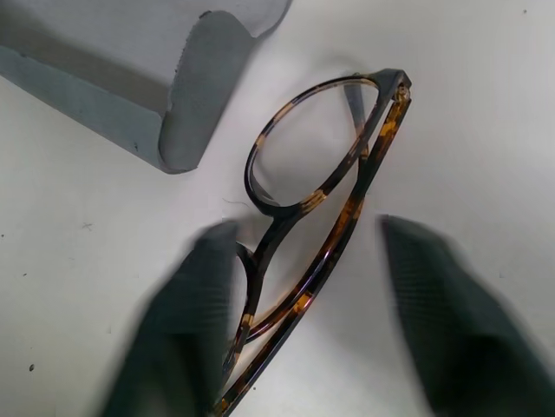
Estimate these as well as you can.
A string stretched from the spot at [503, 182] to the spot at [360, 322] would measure 0.062 m.
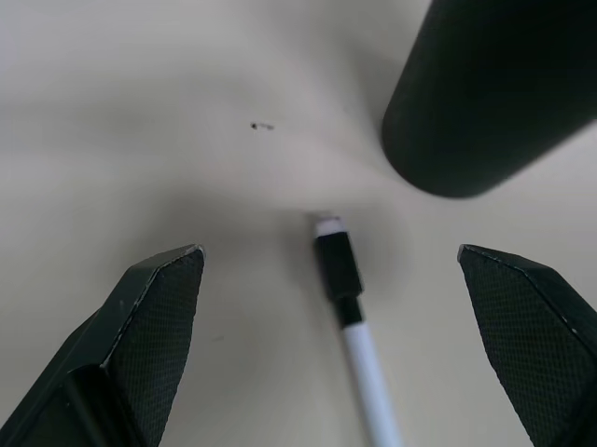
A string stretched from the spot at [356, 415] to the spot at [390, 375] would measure 0.018 m.
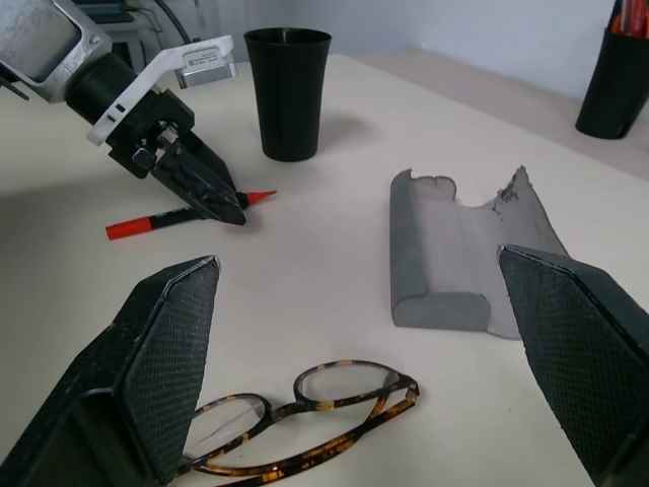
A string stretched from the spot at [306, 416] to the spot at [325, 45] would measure 0.304 m.
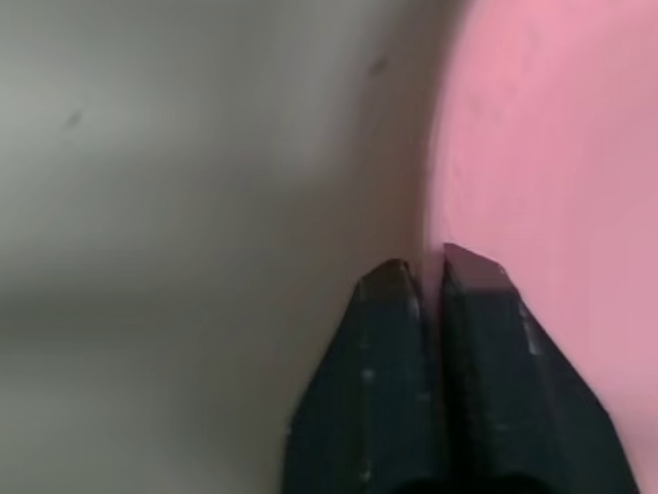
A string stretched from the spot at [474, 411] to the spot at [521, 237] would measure 0.056 m.
